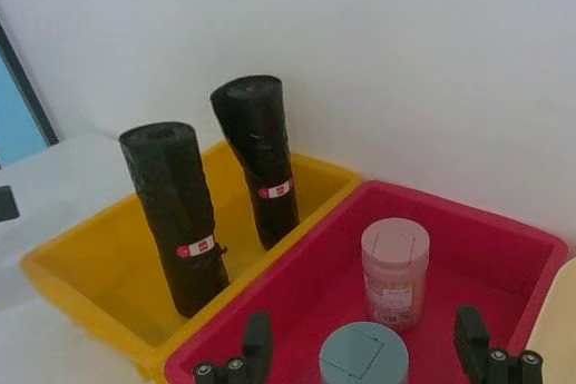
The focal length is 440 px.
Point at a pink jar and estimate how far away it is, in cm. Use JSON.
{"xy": [394, 269], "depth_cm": 30.5}
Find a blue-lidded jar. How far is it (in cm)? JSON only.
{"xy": [364, 365], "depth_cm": 23.7}
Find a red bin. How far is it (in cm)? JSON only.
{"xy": [511, 246], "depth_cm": 34.8}
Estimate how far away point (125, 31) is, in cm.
50.7
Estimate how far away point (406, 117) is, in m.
0.363
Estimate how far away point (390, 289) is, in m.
0.317
